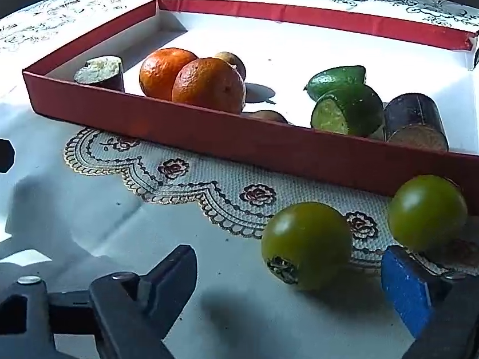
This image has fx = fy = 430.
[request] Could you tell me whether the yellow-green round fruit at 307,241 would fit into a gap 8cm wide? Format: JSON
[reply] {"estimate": true}
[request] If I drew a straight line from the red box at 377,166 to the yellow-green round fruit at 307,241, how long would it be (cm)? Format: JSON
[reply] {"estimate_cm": 7}
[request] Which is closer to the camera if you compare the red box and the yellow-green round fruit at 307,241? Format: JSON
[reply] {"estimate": "yellow-green round fruit"}
